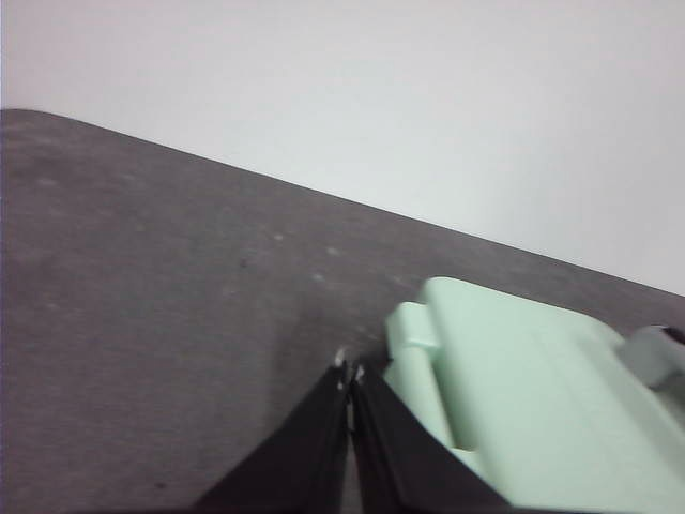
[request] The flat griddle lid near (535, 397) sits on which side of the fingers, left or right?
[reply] Right.
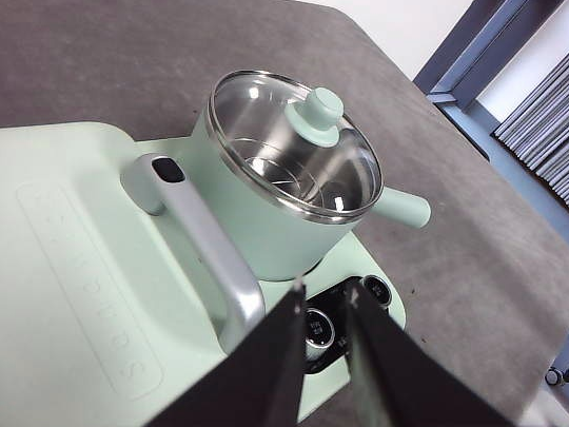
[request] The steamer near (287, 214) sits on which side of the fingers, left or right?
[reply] Left.
